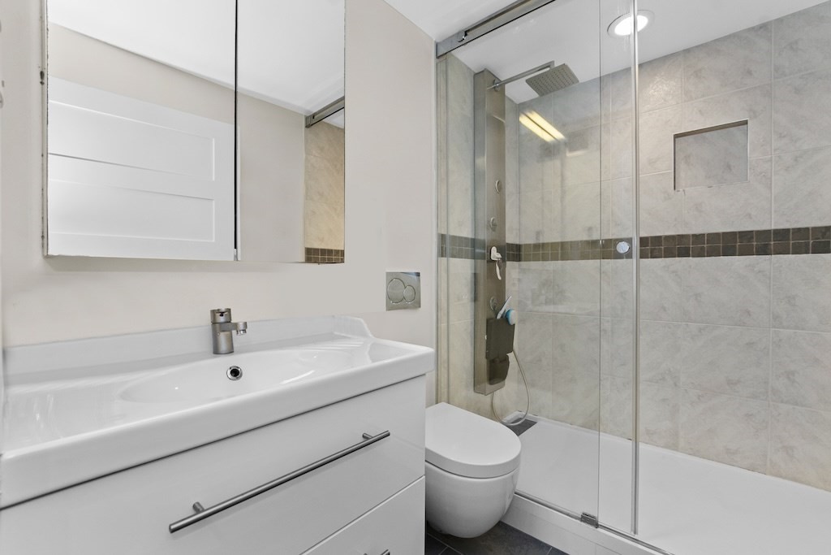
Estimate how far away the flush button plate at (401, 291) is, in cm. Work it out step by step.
Endpoints: (403, 271), (403, 309)
Physical size ≈ 16.8 cm
Size in pixels = 309 - 271 = 38 px
Focal length ≈ 350 px
Depth = focal length * physical size / size in pixels = 350 * 16.8 / 38 = 154.7 cm
